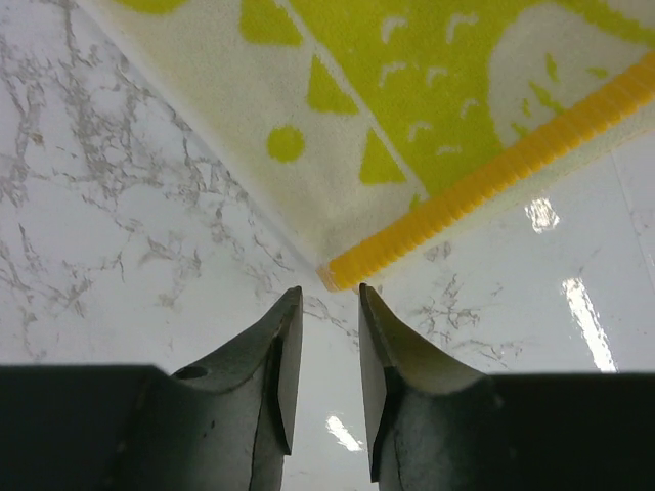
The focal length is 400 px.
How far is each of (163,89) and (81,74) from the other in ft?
0.107

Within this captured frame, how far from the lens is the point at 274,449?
84mm

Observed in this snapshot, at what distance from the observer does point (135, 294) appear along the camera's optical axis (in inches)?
7.89

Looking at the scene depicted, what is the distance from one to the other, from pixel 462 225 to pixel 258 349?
118mm

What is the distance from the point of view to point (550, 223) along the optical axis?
0.570 ft

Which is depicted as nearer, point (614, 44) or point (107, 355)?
point (614, 44)

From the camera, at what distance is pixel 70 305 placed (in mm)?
205

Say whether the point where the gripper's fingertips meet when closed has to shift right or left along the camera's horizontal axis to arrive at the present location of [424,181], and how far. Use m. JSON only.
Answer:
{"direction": "right", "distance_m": 0.038}

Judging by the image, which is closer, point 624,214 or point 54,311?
point 624,214

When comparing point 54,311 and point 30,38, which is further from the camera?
point 54,311

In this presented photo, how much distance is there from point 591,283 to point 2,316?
0.297 metres

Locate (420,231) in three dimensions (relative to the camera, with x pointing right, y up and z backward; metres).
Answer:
(0.035, 0.006, -0.164)

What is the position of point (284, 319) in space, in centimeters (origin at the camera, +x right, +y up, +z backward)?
(-1.4, -2.0, -11.0)

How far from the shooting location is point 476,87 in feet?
0.478

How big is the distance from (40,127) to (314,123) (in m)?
0.116

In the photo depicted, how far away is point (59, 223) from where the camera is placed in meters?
0.186

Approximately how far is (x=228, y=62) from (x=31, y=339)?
0.185 meters

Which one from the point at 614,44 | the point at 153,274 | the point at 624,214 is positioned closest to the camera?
the point at 614,44

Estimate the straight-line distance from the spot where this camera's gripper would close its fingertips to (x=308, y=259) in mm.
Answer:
41

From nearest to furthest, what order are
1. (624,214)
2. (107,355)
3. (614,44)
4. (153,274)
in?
(614,44)
(624,214)
(153,274)
(107,355)

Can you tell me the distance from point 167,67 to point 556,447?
170 mm

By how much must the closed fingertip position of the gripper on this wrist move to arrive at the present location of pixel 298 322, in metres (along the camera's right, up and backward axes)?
(-0.009, -0.005, 0.024)

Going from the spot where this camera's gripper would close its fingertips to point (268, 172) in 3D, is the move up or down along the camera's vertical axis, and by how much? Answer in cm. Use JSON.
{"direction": "up", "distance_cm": 5.0}

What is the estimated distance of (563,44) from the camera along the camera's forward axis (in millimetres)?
143

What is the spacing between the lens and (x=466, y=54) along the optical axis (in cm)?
14.2

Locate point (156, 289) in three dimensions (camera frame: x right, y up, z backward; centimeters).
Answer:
(-8.8, -2.1, -19.9)

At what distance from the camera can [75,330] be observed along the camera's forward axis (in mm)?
213
